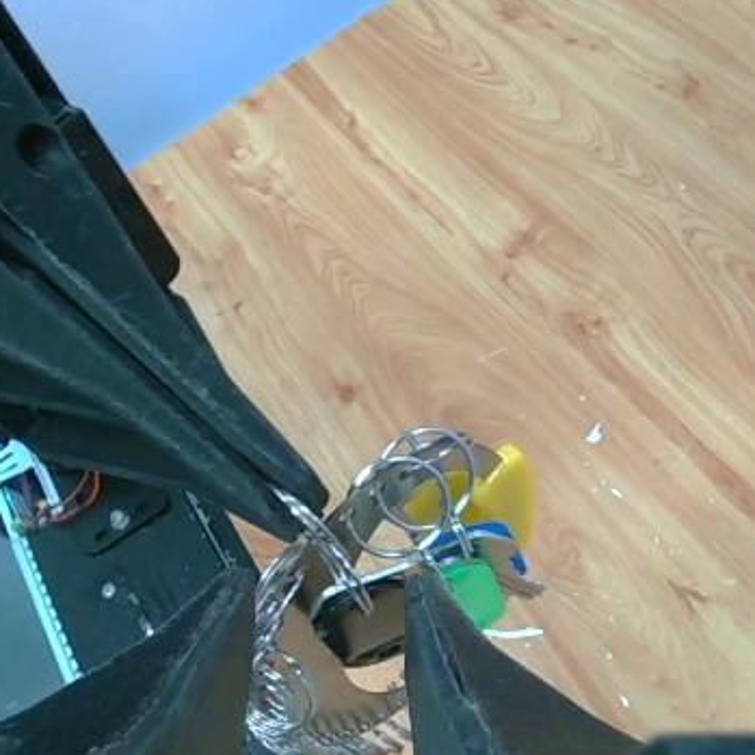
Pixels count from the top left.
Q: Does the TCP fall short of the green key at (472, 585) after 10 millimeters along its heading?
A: Yes
